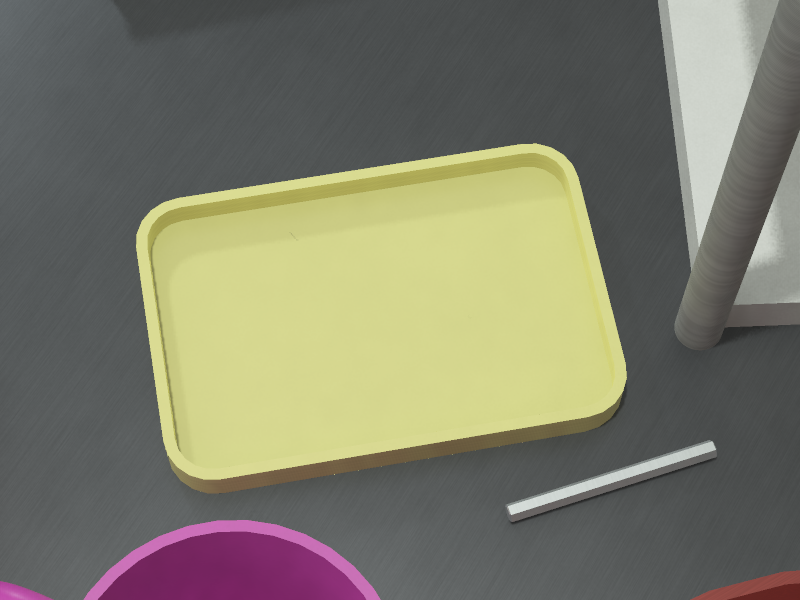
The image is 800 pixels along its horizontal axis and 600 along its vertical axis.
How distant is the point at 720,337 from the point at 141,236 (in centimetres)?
18.0

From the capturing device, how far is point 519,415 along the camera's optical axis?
0.58 meters

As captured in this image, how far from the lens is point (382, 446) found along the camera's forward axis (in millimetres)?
564

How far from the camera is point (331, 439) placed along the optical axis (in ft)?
1.88

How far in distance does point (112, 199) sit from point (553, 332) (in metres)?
0.15

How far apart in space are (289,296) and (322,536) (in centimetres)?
7.7

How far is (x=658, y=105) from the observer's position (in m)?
0.63

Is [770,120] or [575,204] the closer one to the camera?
[770,120]

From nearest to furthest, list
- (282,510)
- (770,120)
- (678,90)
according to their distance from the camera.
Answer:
(770,120) < (282,510) < (678,90)

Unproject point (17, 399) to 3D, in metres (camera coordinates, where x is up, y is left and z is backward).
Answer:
(-0.030, 0.115, -0.582)

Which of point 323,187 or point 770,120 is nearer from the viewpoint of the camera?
point 770,120

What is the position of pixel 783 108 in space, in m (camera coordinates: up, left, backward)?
(0.046, -0.092, -0.462)

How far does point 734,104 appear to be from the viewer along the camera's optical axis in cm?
60.9

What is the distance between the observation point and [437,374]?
583 mm

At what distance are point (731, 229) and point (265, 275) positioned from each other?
15.2 centimetres

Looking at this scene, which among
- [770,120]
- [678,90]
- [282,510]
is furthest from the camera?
[678,90]

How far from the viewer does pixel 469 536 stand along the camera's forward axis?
565 millimetres

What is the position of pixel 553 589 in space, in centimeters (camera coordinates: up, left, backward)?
(-8.3, -4.4, -55.8)

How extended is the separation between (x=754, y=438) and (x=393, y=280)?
0.12m

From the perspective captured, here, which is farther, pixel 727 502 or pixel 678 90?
pixel 678 90

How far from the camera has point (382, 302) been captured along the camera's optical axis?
0.59 meters

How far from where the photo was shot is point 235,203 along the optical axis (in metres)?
0.60

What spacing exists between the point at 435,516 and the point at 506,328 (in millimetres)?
63
